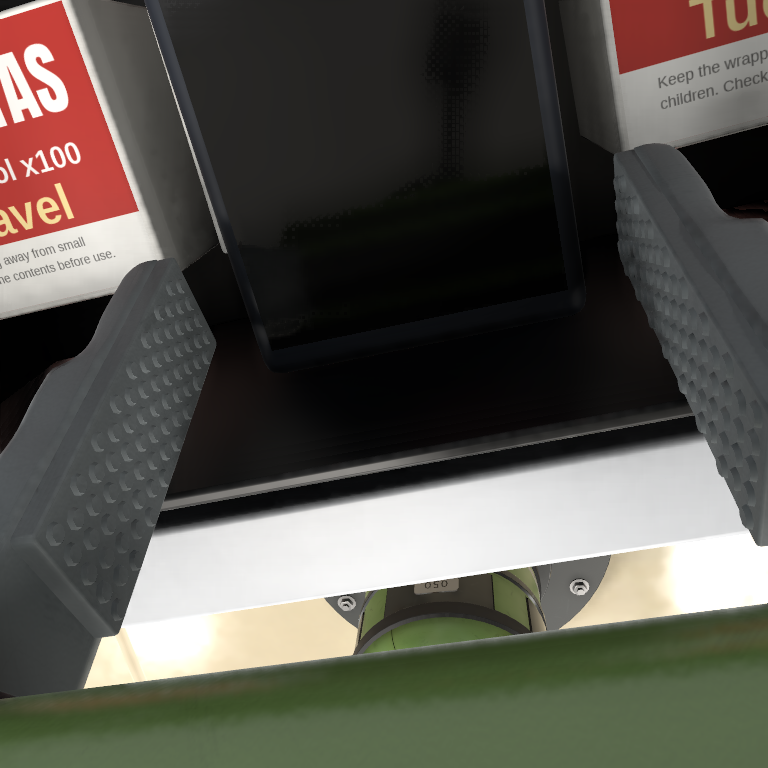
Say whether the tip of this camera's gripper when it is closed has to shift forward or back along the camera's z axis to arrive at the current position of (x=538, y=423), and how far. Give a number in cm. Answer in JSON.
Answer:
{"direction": "back", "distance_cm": 2.9}

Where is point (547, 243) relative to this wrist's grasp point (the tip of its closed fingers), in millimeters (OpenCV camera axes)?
(30, -1, 0)

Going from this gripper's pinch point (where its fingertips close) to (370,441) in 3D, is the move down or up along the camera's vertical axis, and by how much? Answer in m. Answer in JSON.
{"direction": "down", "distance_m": 0.037}

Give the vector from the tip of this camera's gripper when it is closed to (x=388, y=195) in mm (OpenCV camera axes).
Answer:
(-1, -10, -1)

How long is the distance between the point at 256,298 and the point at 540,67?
7.2 centimetres

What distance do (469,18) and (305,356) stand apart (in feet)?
0.242

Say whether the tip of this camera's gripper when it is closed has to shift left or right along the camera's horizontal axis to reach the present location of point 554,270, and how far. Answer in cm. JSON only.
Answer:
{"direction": "right", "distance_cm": 3.2}

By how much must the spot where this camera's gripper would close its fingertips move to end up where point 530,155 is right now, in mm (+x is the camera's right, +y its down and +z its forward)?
(25, -16, -6)

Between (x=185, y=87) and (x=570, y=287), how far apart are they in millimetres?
85

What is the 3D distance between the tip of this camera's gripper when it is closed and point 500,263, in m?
0.021

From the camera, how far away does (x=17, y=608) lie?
87mm

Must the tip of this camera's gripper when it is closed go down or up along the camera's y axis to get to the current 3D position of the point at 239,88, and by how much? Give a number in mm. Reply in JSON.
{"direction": "up", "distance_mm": 29}

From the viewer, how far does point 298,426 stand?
0.138 meters

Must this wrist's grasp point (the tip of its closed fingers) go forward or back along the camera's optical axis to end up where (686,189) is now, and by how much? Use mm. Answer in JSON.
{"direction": "back", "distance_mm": 34}

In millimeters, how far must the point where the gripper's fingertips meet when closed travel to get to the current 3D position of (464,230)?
14

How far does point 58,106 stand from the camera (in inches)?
5.94

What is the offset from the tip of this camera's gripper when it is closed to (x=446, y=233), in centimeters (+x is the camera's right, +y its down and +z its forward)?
(1.0, -0.3, 0.1)

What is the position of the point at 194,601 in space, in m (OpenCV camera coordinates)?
(-0.040, 0.046, 0.155)

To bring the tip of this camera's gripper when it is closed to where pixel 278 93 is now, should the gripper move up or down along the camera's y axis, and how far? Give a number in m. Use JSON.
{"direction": "up", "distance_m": 0.028}

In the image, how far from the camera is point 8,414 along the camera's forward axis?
7.71 inches
